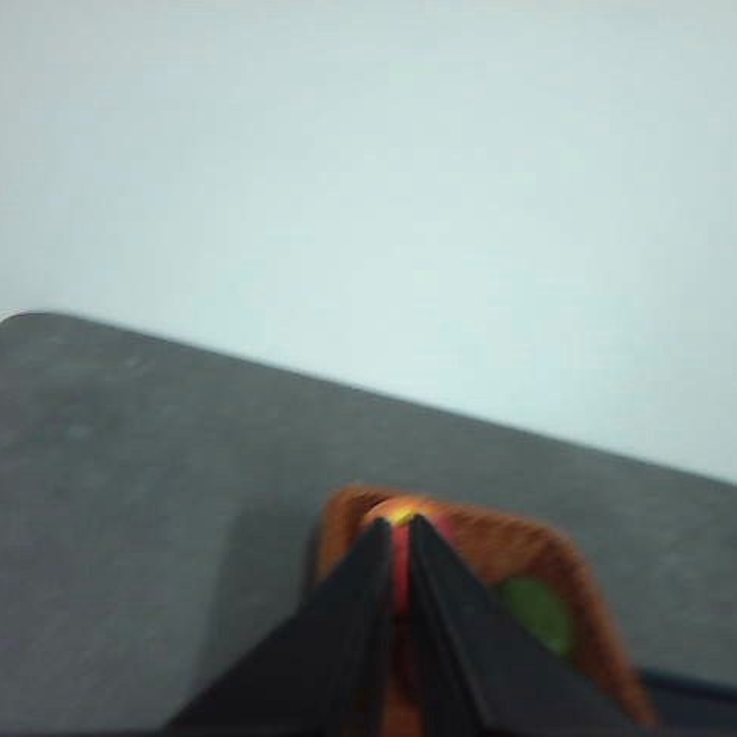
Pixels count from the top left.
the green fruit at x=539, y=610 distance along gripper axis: 25.8 centimetres
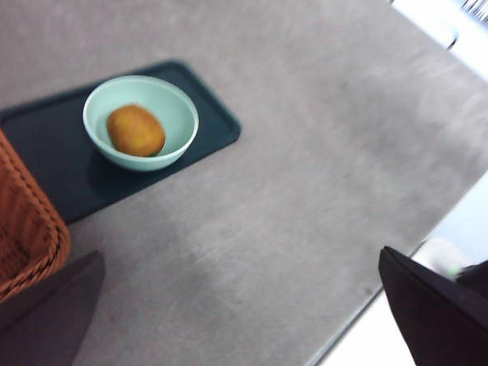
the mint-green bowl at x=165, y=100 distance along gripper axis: 35.4 centimetres
